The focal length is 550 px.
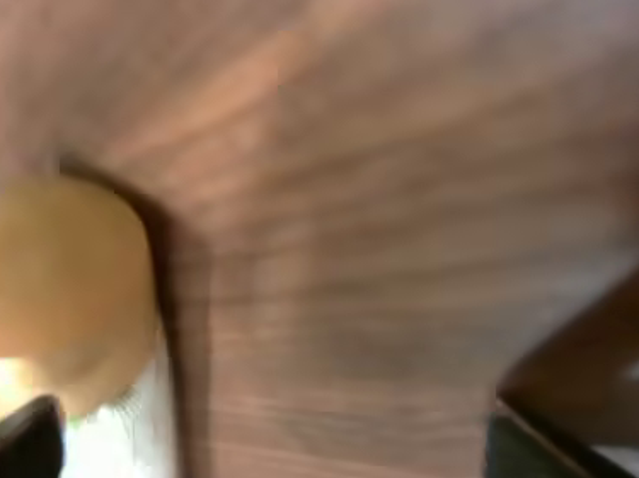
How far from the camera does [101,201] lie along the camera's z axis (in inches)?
4.58

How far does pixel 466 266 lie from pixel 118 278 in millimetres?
65

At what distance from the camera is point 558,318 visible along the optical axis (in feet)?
0.282

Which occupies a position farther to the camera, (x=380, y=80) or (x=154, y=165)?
(x=154, y=165)

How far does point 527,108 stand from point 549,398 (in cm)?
5.0

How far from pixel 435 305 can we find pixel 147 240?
0.070 metres

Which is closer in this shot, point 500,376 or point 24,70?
point 500,376

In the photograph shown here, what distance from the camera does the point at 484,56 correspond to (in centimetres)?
7.0

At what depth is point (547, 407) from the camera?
0.096m

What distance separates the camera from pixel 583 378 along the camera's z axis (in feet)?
0.294

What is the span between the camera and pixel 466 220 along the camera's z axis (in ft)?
0.277

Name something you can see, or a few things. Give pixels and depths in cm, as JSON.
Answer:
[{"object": "cap", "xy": [24, 290], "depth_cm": 9.6}]

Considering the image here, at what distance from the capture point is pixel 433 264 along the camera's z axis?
9.2 cm

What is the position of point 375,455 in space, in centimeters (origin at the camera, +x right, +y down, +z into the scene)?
(1.3, 5.0, 12.9)

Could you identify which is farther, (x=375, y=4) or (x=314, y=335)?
(x=314, y=335)

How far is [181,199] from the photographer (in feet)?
0.377

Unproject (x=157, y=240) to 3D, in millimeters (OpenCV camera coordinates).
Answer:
(-38, 0, 128)

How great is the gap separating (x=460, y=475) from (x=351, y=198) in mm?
65
